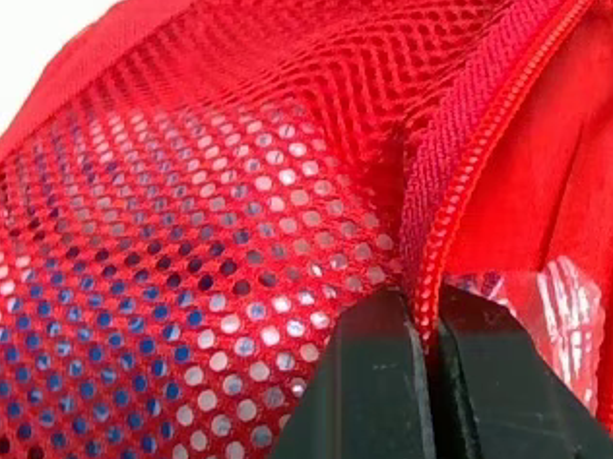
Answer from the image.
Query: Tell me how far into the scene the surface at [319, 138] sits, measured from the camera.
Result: ~12.1 cm.
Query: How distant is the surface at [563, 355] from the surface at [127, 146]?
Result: ~8.0 cm.
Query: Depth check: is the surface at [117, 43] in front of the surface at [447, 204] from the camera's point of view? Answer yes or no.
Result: No.
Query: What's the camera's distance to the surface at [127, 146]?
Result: ~13.4 cm.
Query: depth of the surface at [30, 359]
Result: ~11.4 cm.
